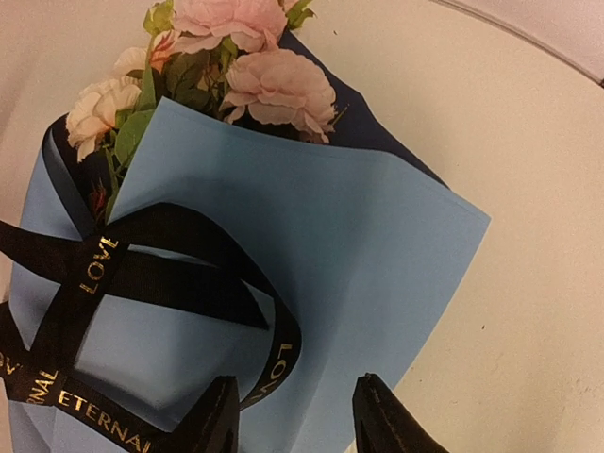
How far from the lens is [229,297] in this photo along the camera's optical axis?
15.6 centimetres

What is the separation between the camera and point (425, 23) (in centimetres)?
28.2

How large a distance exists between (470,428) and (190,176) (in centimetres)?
28.6

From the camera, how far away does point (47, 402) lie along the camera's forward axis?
0.121m

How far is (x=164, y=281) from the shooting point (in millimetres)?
155

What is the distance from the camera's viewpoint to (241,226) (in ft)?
0.530

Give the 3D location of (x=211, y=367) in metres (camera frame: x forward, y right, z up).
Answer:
(0.153, -0.043, -0.072)

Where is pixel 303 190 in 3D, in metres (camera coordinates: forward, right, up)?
(0.153, 0.004, 0.017)

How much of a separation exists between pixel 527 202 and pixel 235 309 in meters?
0.273

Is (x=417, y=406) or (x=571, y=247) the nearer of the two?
(x=417, y=406)

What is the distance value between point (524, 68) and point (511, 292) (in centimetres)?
26.4

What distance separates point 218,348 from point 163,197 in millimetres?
83

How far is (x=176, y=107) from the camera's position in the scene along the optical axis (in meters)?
0.164

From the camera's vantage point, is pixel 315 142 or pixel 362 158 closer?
pixel 362 158

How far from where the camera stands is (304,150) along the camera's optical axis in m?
0.154

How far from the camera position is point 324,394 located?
0.150 meters

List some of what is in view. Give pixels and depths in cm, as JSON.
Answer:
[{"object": "black ribbon", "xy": [99, 264], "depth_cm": 14.9}]

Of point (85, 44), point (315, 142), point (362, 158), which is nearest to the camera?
point (362, 158)
